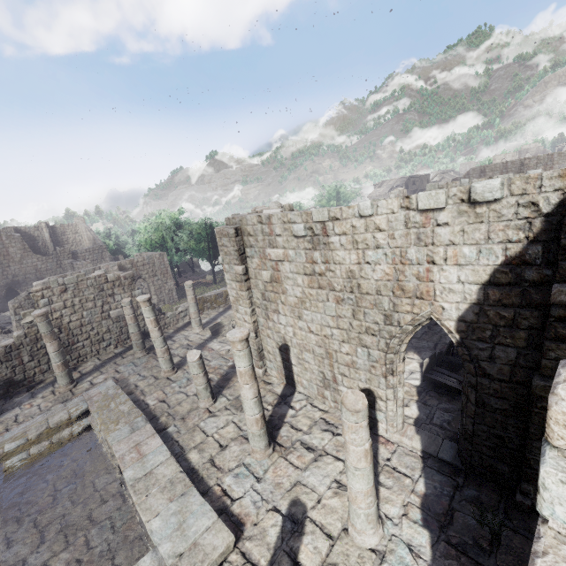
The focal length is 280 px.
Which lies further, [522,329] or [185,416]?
[185,416]

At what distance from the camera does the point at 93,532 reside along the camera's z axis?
720 cm

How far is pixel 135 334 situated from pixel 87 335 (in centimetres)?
322

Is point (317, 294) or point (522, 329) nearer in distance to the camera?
point (522, 329)

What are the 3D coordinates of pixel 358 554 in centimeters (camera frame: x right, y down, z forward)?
(154, 554, 578)

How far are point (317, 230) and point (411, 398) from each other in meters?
6.75

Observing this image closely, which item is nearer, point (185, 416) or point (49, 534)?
point (49, 534)

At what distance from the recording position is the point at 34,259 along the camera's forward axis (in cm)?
3838

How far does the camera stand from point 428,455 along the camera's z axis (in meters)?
7.68

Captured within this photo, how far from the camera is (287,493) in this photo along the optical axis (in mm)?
7246

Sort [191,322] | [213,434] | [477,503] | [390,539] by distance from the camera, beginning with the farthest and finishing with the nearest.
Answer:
[191,322] → [213,434] → [477,503] → [390,539]

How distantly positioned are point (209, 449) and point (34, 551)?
4.48m

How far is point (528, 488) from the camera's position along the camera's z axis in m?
5.85

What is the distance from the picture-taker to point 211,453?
8766 millimetres

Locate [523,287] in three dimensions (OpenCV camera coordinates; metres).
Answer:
(4.48, 0.09, 5.29)

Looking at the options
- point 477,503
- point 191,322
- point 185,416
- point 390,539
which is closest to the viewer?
point 390,539

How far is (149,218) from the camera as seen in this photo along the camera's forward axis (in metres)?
49.4

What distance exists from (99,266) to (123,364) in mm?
15621

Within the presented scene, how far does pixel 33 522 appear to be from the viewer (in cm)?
769

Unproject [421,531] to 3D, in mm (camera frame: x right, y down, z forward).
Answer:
(2934, 5278, 6000)

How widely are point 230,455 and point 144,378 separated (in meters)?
7.05

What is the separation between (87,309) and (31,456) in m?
7.95

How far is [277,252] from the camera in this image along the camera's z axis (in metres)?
9.61
